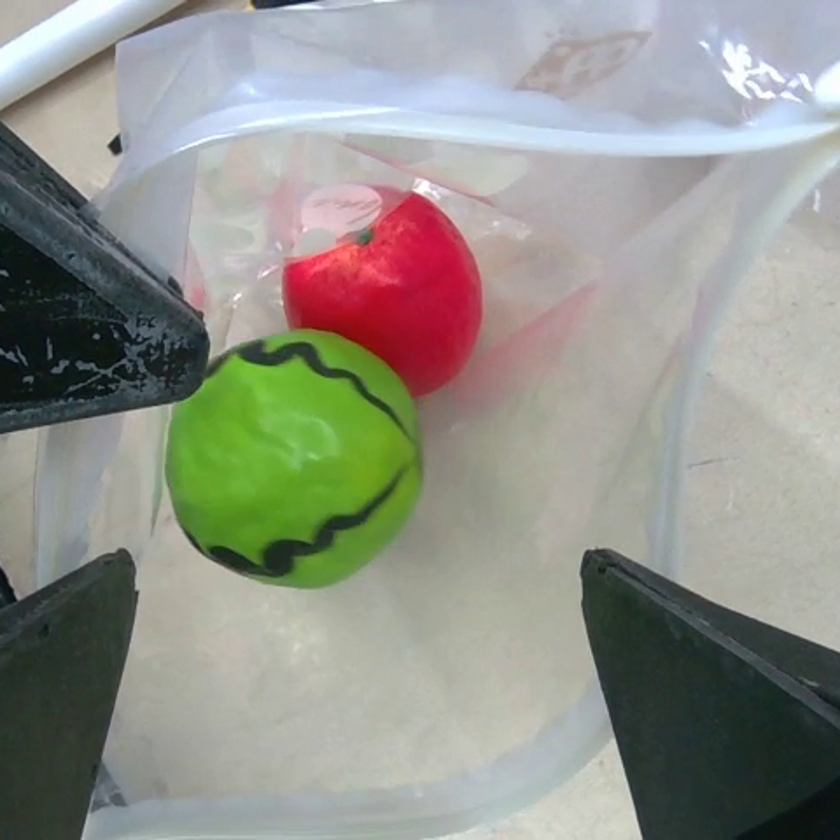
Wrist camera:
After a quarter turn clockwise of the image, which of the green fruit at (294, 436) or the red apple lies closer to the left edge?
=> the green fruit
With a dark bar growing down from the image's top, would the red apple stay uncovered longer than the green fruit at (294, 436)?
=> no
